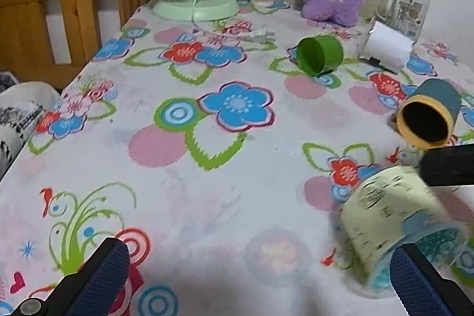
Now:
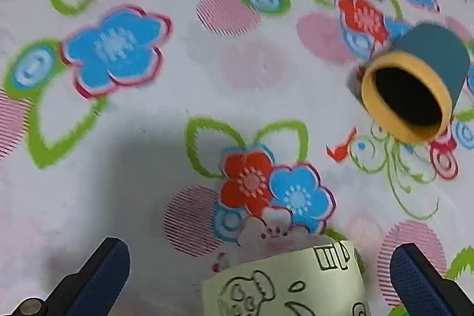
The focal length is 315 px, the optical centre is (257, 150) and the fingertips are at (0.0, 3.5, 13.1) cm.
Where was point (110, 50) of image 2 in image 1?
[237, 107]
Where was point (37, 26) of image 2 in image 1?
[168, 89]
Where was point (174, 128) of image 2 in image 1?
[295, 148]
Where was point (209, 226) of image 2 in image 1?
[330, 195]
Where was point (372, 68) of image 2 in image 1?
[401, 108]
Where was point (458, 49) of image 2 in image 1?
[451, 91]
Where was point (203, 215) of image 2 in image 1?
[326, 190]
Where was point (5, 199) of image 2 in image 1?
[178, 188]
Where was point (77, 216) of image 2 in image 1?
[244, 194]
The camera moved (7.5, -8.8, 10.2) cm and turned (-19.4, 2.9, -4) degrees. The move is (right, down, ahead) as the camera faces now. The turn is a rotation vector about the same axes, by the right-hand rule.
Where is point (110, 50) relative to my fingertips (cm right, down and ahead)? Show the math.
In image 1: (237, 107)
Lens distortion: too large to triangulate
Depth ~ 20.4 cm
Right of the camera ~ -10.7 cm
Down from the camera ~ -7.3 cm
Offset = (right, down, depth) - fingertips = (-10.7, -7.3, 20.4) - (0.0, 3.5, 13.1) = (-10.7, -10.8, 7.3) cm
Between the fingers? no
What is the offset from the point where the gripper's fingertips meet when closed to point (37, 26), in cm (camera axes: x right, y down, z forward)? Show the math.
In image 1: (168, 89)
Lens distortion: too large to triangulate
Depth ~ 20.3 cm
Right of the camera ~ -18.7 cm
Down from the camera ~ -10.5 cm
Offset = (right, down, depth) - fingertips = (-18.7, -10.5, 20.3) - (0.0, 3.5, 13.1) = (-18.7, -14.0, 7.2) cm
Between the fingers? no
